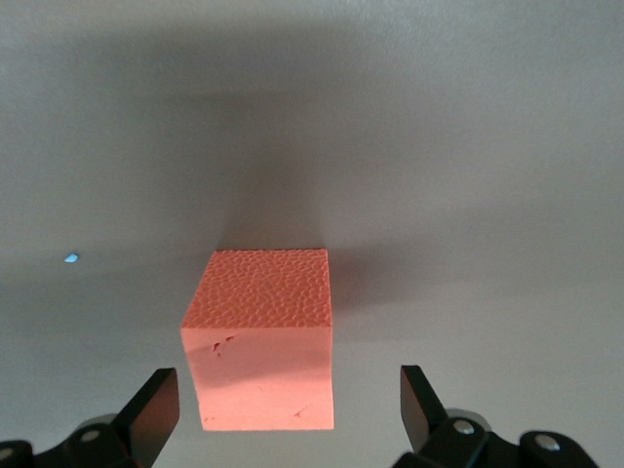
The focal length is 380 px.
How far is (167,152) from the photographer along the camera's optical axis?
0.176 m

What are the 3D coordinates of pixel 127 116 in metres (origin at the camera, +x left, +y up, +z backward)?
(0.084, 0.053, -0.167)

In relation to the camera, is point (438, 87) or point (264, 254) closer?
point (438, 87)

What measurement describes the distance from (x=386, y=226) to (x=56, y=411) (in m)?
0.261

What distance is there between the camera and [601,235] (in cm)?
19.7

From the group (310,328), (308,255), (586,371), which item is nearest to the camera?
(310,328)

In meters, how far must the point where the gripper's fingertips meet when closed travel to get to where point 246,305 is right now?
0.035

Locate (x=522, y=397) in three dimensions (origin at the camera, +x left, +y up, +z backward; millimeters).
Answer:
(-143, -112, -258)

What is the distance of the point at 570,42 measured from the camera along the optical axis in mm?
154

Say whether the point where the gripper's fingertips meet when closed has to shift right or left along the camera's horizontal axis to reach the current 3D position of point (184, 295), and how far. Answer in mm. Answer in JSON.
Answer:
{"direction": "left", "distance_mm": 64}

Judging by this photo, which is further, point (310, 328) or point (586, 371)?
point (586, 371)

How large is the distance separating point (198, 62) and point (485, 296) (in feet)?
0.629

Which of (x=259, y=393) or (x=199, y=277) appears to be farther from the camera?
(x=199, y=277)

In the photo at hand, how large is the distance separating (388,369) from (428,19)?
0.646 feet

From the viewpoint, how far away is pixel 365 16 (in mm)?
150

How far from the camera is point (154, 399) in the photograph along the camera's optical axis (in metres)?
0.127

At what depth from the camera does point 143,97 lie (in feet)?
0.536

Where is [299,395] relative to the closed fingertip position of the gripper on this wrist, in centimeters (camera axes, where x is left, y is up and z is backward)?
(-0.4, -1.2, -0.4)

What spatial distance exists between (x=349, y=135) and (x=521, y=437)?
5.10 inches

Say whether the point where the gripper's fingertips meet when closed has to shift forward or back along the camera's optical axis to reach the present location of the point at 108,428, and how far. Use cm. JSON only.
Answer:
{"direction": "back", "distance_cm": 5.7}

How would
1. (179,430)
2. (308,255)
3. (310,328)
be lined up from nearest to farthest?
(310,328) < (308,255) < (179,430)

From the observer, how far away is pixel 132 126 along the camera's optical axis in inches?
6.67

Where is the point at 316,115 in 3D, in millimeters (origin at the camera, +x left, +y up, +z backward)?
(-1, 53, -168)

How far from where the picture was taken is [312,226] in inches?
7.71

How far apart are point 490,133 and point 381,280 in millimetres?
93

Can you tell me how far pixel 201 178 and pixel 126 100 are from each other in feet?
0.151

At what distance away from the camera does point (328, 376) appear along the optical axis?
0.536 ft
